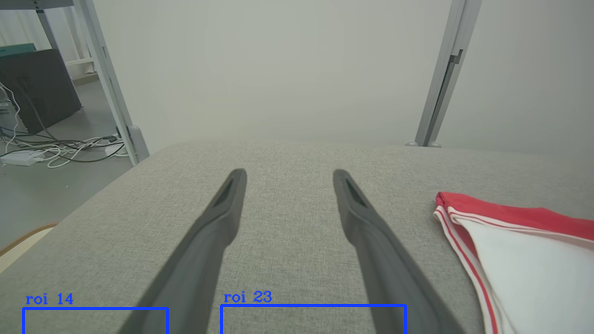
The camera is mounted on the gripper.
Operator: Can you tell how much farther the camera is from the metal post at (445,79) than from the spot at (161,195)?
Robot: 32.3 cm
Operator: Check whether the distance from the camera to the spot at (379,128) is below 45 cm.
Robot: Nope
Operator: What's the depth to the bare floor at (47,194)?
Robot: 89.4 cm
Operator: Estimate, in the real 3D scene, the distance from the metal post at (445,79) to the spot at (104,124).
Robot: 189.3 cm
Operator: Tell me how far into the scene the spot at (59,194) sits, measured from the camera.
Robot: 89.4 cm
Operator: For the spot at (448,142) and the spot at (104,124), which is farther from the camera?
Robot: The spot at (104,124)
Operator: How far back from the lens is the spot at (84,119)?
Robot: 155.3 cm
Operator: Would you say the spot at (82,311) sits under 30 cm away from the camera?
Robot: Yep
